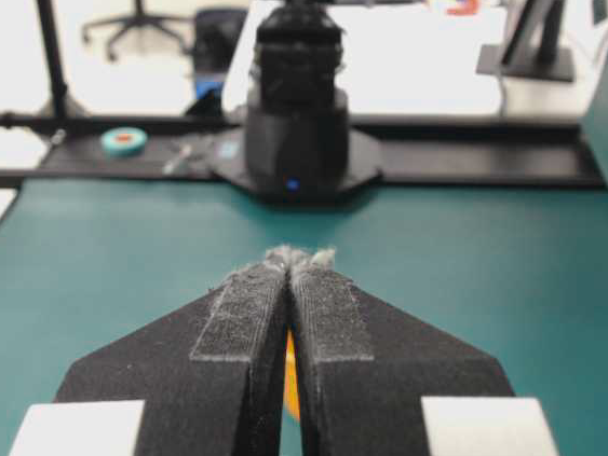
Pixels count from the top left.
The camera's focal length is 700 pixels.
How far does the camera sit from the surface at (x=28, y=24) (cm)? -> 284.0 cm
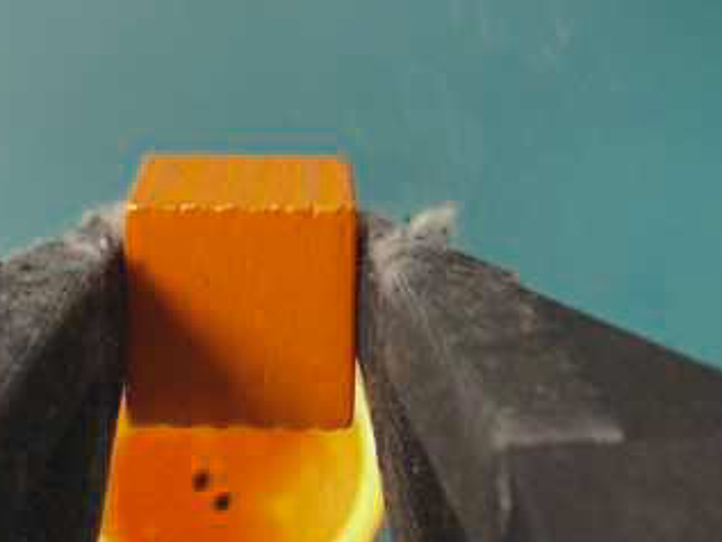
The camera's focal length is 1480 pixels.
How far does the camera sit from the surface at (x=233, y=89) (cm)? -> 35.6 cm
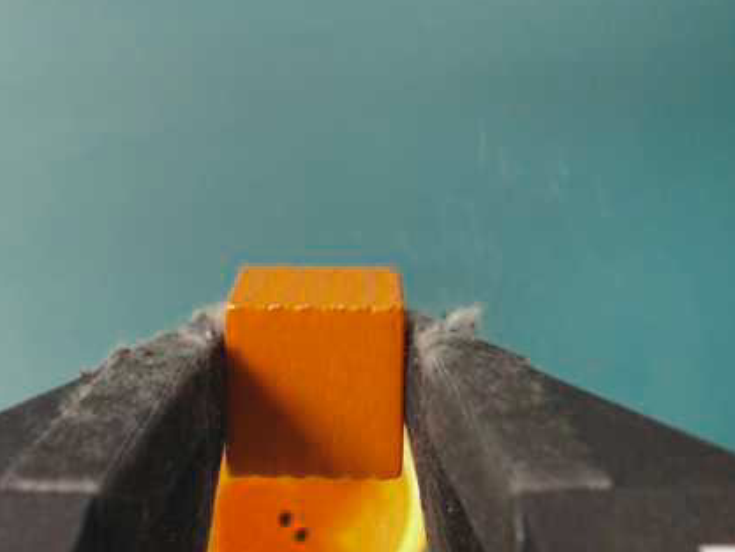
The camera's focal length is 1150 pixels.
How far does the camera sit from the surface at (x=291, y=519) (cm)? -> 32.2 cm
